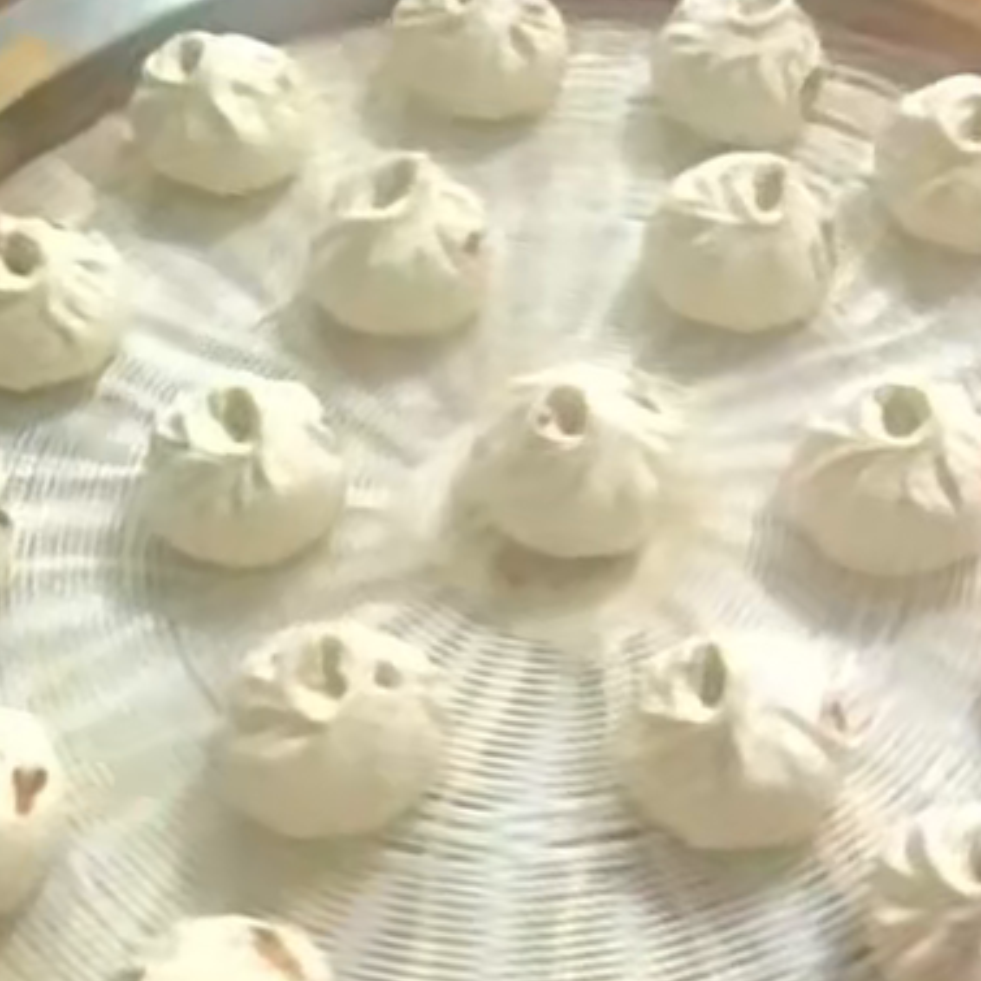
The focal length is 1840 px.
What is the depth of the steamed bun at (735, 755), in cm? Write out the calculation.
Edges: (614, 743), (855, 743)
True size ≈ 6.5 cm
Apparent size = 855 - 614 = 241 px
Depth = focal length · true size / apparent size = 1840 · 6.5 / 241 = 49.6 cm
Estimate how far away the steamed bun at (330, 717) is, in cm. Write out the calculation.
Edges: (216, 730), (446, 729)
True size ≈ 6.2 cm
Apparent size = √((446 - 216)² + (730 - 729)²) = 230 px
Depth = focal length · true size / apparent size = 1840 · 6.2 / 230 = 49.6 cm
